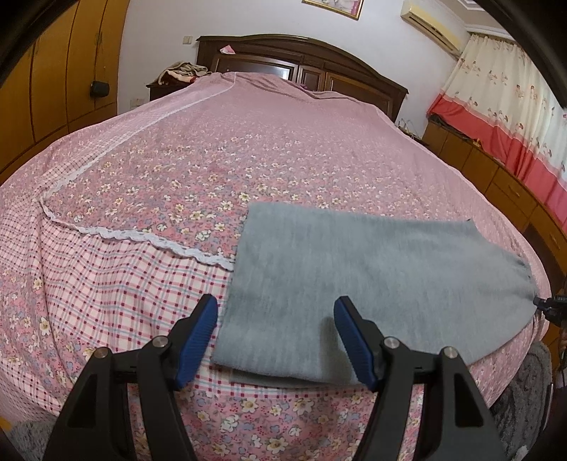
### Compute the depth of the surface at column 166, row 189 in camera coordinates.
about 0.206 m

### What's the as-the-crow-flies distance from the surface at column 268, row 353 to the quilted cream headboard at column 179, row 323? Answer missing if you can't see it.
missing

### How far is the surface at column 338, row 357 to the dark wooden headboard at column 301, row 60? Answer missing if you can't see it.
about 2.312 m

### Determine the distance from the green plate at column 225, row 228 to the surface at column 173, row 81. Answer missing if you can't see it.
missing

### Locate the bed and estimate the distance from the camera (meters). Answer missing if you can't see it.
column 212, row 149, 0.296 m

